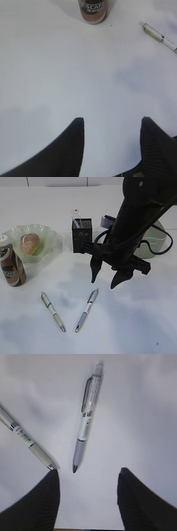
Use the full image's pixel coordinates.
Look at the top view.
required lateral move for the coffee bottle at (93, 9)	Left
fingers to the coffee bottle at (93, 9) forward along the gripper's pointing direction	26.2 cm
